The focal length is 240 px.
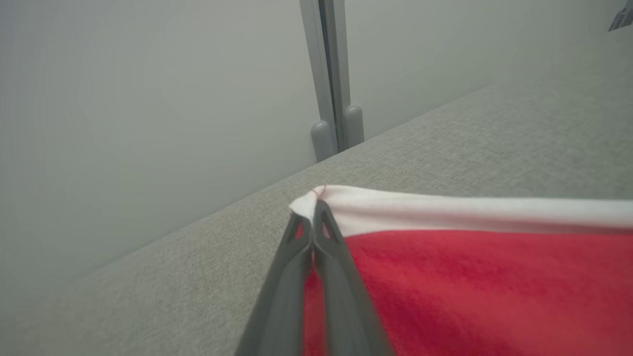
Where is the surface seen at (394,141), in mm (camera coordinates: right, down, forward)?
(57, -35, 180)

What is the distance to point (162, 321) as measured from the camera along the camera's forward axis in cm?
11.3

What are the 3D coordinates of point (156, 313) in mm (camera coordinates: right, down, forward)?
(-79, 61, 117)

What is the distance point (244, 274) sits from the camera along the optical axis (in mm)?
123

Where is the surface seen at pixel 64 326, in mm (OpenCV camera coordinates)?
(-137, 75, 122)

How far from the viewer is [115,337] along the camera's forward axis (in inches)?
4.40

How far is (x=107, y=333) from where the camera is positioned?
11.4 centimetres

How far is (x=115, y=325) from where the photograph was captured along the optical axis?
11.7cm

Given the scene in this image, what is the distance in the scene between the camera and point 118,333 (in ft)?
0.371

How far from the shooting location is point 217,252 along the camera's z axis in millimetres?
139

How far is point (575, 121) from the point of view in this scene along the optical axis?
0.150 meters

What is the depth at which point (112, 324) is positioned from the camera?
11.8 centimetres
